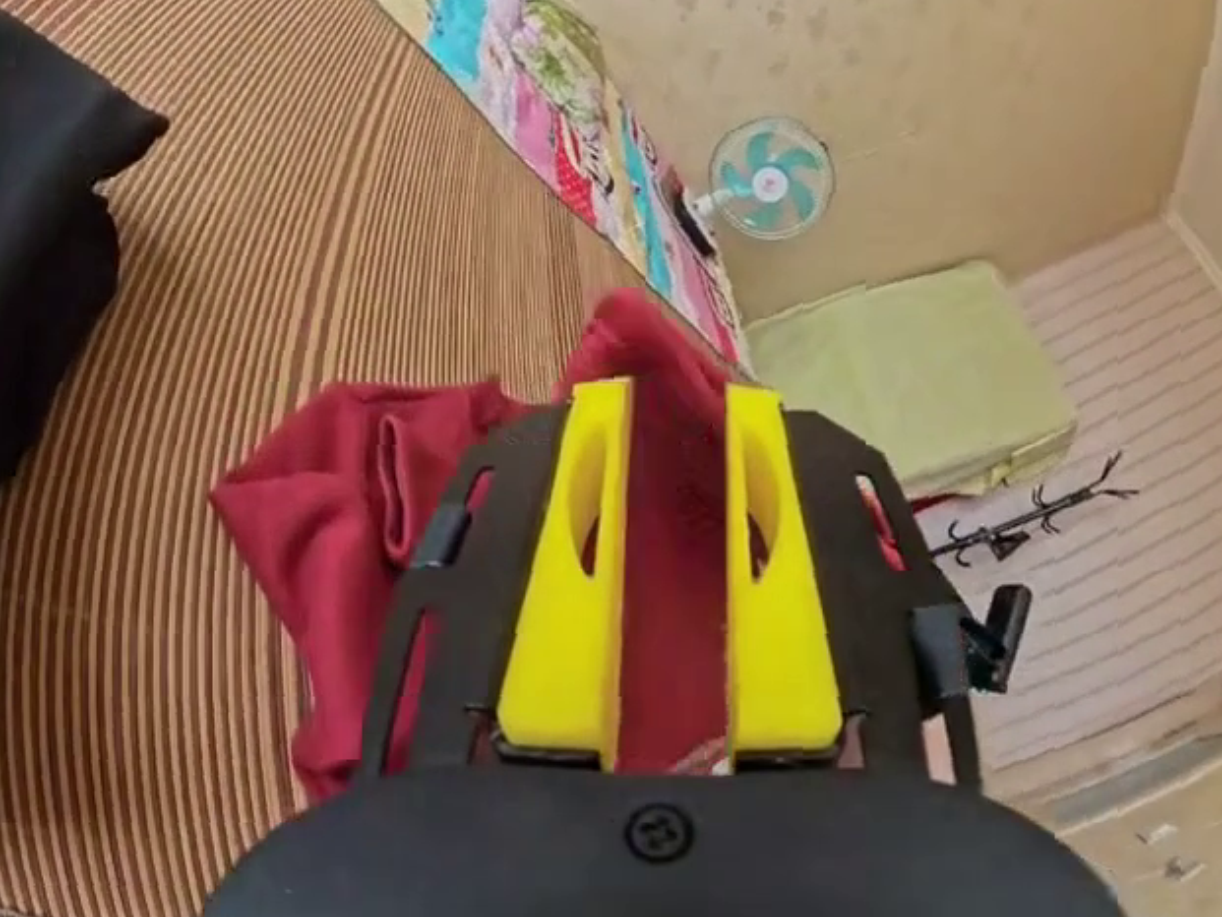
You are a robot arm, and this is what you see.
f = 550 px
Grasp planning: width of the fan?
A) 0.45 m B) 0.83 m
A)
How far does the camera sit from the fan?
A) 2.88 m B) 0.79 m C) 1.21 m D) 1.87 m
D)
